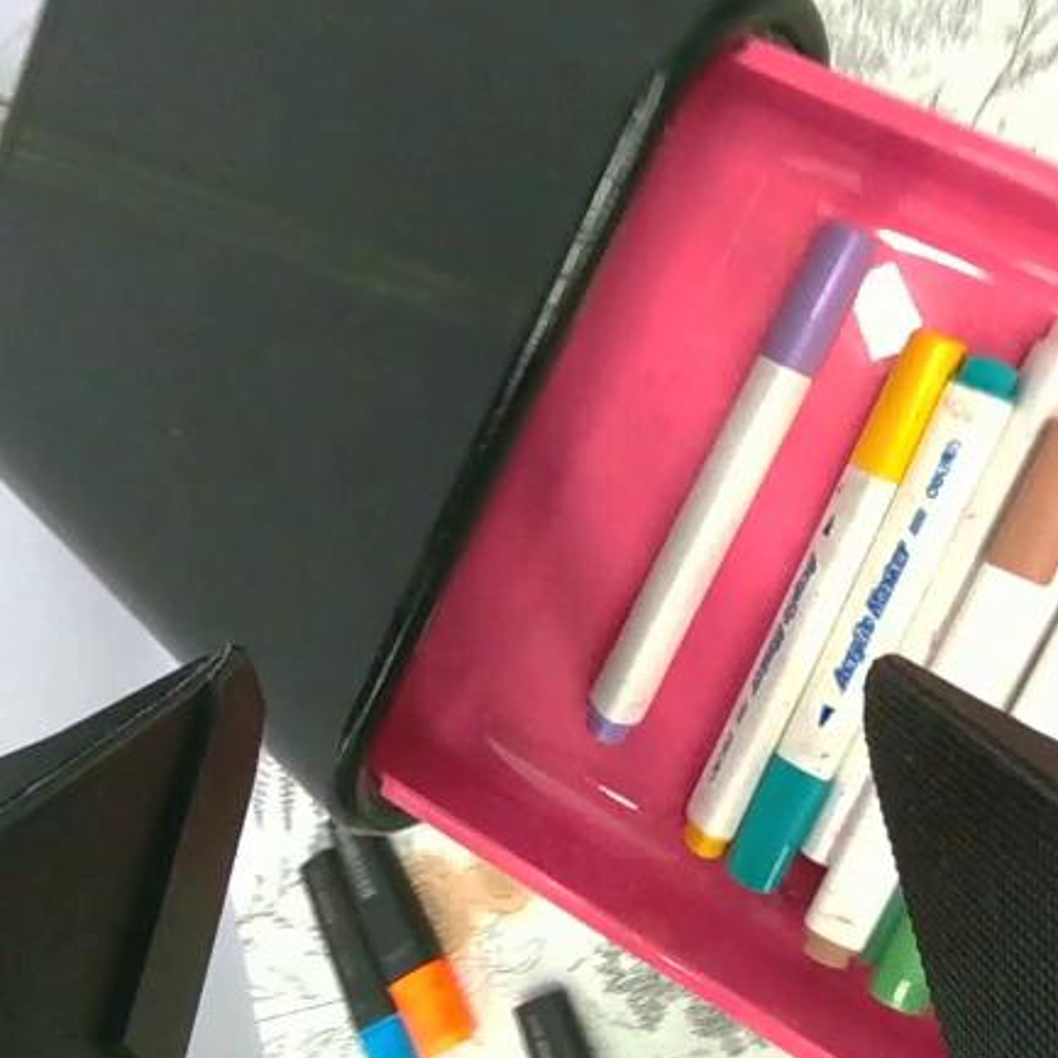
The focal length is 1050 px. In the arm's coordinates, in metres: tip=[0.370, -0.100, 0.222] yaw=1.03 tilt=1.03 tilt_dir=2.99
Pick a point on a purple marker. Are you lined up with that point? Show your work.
Purple marker: pixel (836, 260)
Where the gripper would land if lowered straight down: (777, 638)
Offset right in the picture ≈ 0.016 m
Offset up in the picture ≈ 0.076 m
Picture right, in the arm's axes = (cos(yaw), sin(yaw)) = (cos(1.03), sin(1.03)) = (0.515, 0.857)
Picture up, in the arm's axes = (-sin(yaw), cos(yaw)) = (-0.857, 0.515)
Move = offset right × picture right + offset up × picture up = 0.016 × (0.515, 0.857) + 0.076 × (-0.857, 0.515) = (-0.057, 0.053) m
New position = tip + move = (0.370, -0.100) + (-0.057, 0.053) = (0.313, -0.047) m
Distance to move = √((-0.057)² + 0.053²) = 0.078 m
Lined up (within 0.02 m)? 0.078 ≥ 0.02, so no
